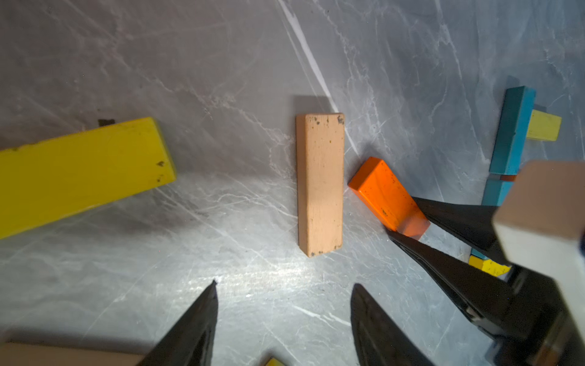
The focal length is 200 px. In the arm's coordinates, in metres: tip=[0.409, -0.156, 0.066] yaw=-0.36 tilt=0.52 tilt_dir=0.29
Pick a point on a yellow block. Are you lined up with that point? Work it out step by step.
Yellow block: pixel (65, 174)
Where the gripper would land: (256, 248)
Offset right in the picture ~ -0.083 m
Offset up in the picture ~ 0.054 m
Picture right, in the arm's axes = (cos(yaw), sin(yaw)) = (cos(-0.36), sin(-0.36)) = (0.936, -0.352)
Picture up, in the arm's axes = (-sin(yaw), cos(yaw)) = (0.352, 0.936)
Move = offset right * picture right + offset up * picture up = -0.083 * (0.936, -0.352) + 0.054 * (0.352, 0.936) = (-0.059, 0.080) m
Target = tip + move = (0.409, -0.156) + (-0.059, 0.080) = (0.350, -0.076) m
Distance to move = sqrt((-0.059)**2 + 0.080**2) = 0.099 m
Lined up (within 0.02 m)? 0.099 >= 0.02, so no
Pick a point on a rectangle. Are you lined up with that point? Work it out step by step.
Rectangle: pixel (320, 128)
Where the gripper would land: (256, 248)
Offset right in the picture ~ 0.038 m
Offset up in the picture ~ 0.073 m
Picture right, in the arm's axes = (cos(yaw), sin(yaw)) = (cos(-0.36), sin(-0.36)) = (0.936, -0.352)
Picture up, in the arm's axes = (-sin(yaw), cos(yaw)) = (0.352, 0.936)
Move = offset right * picture right + offset up * picture up = 0.038 * (0.936, -0.352) + 0.073 * (0.352, 0.936) = (0.061, 0.055) m
Target = tip + move = (0.409, -0.156) + (0.061, 0.055) = (0.470, -0.101) m
Distance to move = sqrt(0.061**2 + 0.055**2) = 0.082 m
Lined up (within 0.02 m)? 0.082 >= 0.02, so no
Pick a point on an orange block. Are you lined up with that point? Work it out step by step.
Orange block: pixel (374, 183)
Where the gripper would land: (256, 248)
Offset right in the picture ~ 0.091 m
Offset up in the picture ~ 0.036 m
Picture right, in the arm's axes = (cos(yaw), sin(yaw)) = (cos(-0.36), sin(-0.36)) = (0.936, -0.352)
Picture up, in the arm's axes = (-sin(yaw), cos(yaw)) = (0.352, 0.936)
Move = offset right * picture right + offset up * picture up = 0.091 * (0.936, -0.352) + 0.036 * (0.352, 0.936) = (0.098, 0.002) m
Target = tip + move = (0.409, -0.156) + (0.098, 0.002) = (0.507, -0.154) m
Distance to move = sqrt(0.098**2 + 0.002**2) = 0.098 m
Lined up (within 0.02 m)? 0.098 >= 0.02, so no
